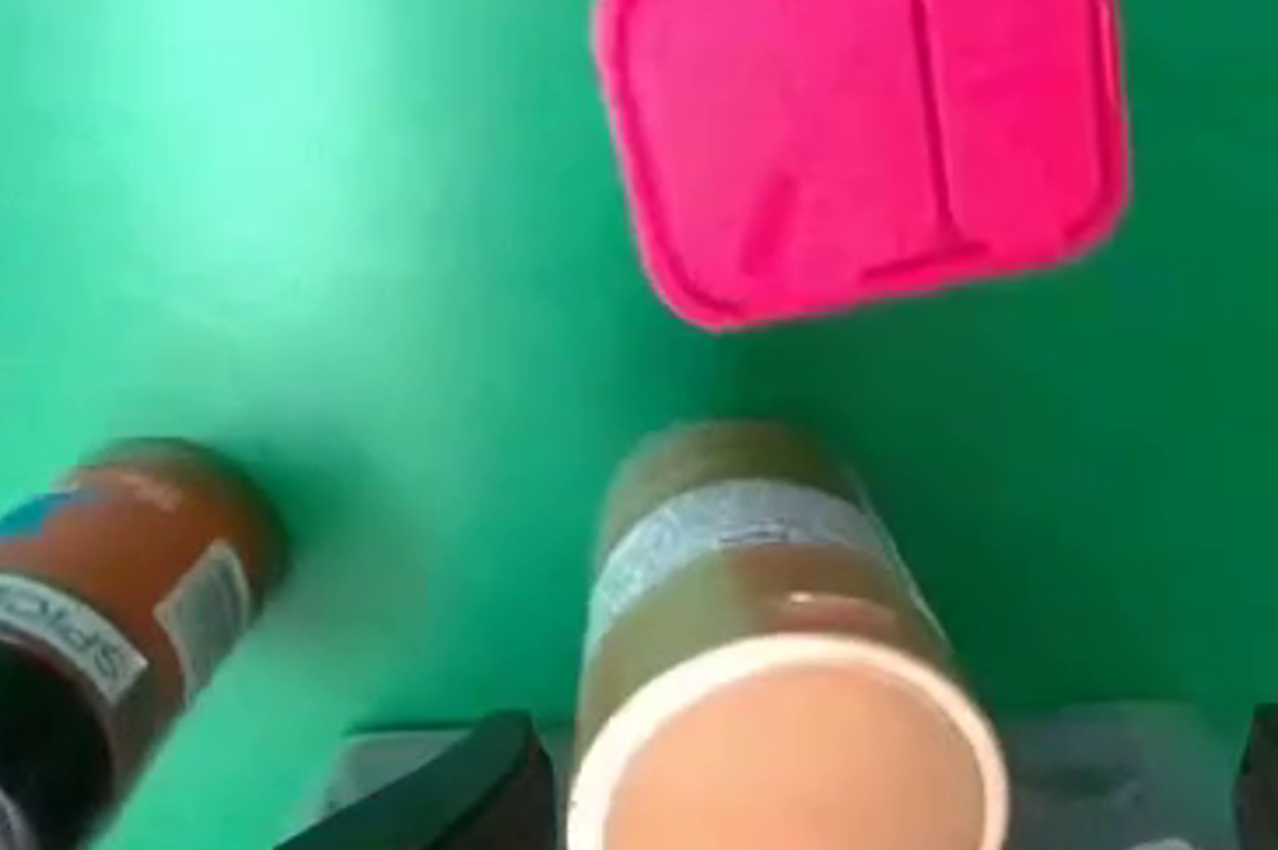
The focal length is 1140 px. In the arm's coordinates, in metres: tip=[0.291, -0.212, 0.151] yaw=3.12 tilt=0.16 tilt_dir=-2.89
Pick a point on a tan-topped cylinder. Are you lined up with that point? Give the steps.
Tan-topped cylinder: at (789, 802)
Spot straight below the gripper: (846, 679)
Error right in the picture ~ -0.007 m
Error up in the picture ~ -0.017 m
Picture right, in the arm's axes = (cos(yaw), sin(yaw)) = (cos(3.12), sin(3.12)) = (-1.000, 0.022)
Picture up, in the arm's axes = (-sin(yaw), cos(yaw)) = (-0.022, -1.000)
Move = error right * picture right + error up * picture up = -0.007 * (-1.000, 0.022) + (-0.017) * (-0.022, -1.000) = (0.007, 0.017) m
Goal = tip + move = (0.291, -0.212) + (0.007, 0.017) = (0.298, -0.195) m
Length of the move = sqrt(0.007**2 + 0.017**2) = 0.018 m
Lined up (within 0.02 m)? 0.018 < 0.02, so yes
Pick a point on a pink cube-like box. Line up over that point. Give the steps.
Pink cube-like box: at (866, 110)
Spot straight below the gripper: (846, 679)
Error right in the picture ~ 0.008 m
Error up in the picture ~ 0.064 m
Picture right, in the arm's axes = (cos(yaw), sin(yaw)) = (cos(3.12), sin(3.12)) = (-1.000, 0.022)
Picture up, in the arm's axes = (-sin(yaw), cos(yaw)) = (-0.022, -1.000)
Move = error right * picture right + error up * picture up = 0.008 * (-1.000, 0.022) + 0.064 * (-0.022, -1.000) = (-0.009, -0.064) m
Goal = tip + move = (0.291, -0.212) + (-0.009, -0.064) = (0.282, -0.276) m
Length of the move = sqrt((-0.009)**2 + (-0.064)**2) = 0.065 m
Already lined up (within 0.02 m)? 0.065 >= 0.02, so no
